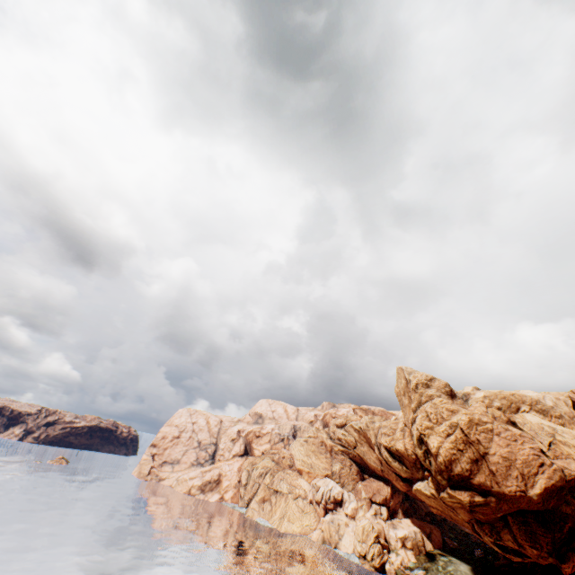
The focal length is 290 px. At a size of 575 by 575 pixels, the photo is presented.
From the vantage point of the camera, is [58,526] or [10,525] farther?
[58,526]

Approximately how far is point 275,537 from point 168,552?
31101 millimetres

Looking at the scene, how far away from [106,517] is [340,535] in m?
56.8

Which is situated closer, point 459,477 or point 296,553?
point 459,477

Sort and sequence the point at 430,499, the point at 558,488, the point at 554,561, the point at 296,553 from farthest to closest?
the point at 430,499
the point at 296,553
the point at 554,561
the point at 558,488

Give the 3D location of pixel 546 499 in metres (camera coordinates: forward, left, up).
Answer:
(47.38, -42.71, -35.01)

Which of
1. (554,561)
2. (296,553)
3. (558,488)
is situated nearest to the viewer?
(558,488)

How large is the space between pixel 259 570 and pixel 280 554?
12.1 m

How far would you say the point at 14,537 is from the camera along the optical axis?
4681 cm

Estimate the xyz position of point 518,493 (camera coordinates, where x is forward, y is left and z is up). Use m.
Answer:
(47.28, -38.05, -33.91)

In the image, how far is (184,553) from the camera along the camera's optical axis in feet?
176

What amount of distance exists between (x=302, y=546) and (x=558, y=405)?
68076mm

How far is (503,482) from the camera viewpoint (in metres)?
48.5

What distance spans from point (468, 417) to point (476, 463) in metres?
7.44

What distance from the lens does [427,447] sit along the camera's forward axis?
57.3m

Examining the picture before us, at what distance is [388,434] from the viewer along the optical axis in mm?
78250

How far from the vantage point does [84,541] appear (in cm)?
5038

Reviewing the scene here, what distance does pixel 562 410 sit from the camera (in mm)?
63219

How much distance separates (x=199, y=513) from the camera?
79.9 metres

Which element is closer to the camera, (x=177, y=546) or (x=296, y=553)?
(x=177, y=546)

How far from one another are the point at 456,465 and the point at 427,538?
40.8m

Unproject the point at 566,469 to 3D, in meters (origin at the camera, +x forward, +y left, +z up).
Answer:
(48.12, -46.70, -30.45)

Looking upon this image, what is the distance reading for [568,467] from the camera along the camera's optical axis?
48469mm
